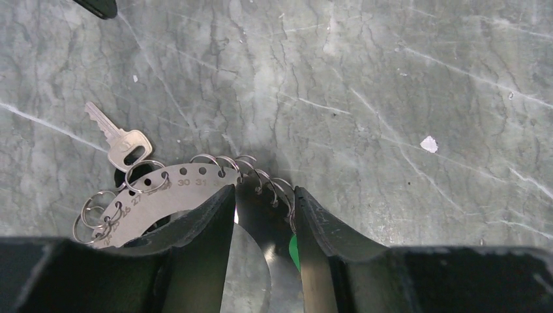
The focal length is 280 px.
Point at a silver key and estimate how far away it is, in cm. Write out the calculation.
Position in the image: (122, 141)
Edges: (85, 106), (131, 152)
Size in pixels = sqrt((131 - 85)**2 + (152 - 106)**2) = 65 px
Real size ~ 4.2 cm
Depth = focal length * real size / size in pixels = 280 * 4.2 / 65 = 18.1 cm
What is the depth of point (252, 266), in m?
0.165
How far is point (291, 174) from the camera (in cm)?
16.6
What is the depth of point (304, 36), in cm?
16.9
